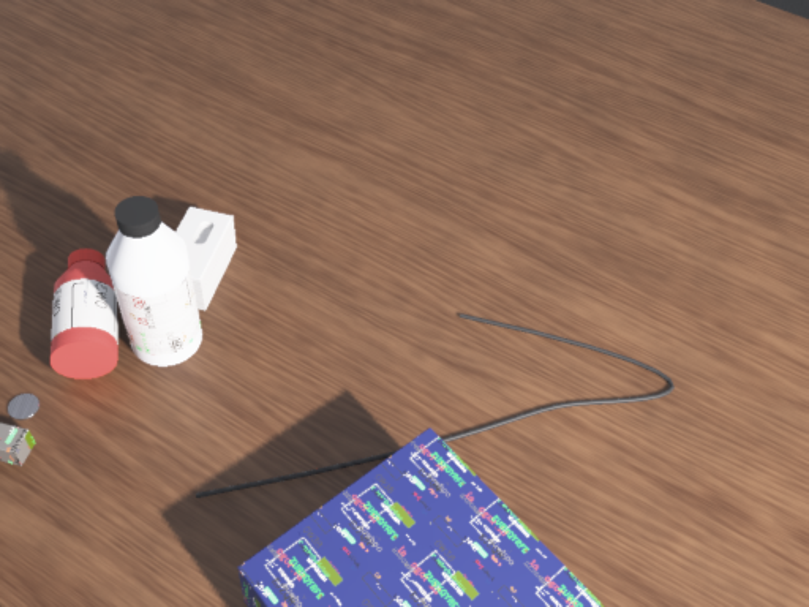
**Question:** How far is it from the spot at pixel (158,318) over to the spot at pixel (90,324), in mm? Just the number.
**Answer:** 57

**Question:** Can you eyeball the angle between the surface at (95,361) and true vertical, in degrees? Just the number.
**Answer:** 0

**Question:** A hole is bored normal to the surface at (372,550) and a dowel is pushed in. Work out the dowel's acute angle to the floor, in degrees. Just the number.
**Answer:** 90

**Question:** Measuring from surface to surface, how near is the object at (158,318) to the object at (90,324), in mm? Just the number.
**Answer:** 7

